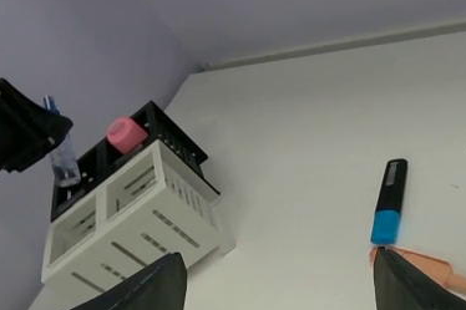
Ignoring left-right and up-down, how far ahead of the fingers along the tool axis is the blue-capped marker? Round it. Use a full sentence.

Projected onto the approach axis, the distance from the fingertips to the blue-capped marker comes to 25 cm.

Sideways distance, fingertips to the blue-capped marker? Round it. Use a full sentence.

The side-to-side move that centers the gripper on the blue-capped marker is 11 cm right.

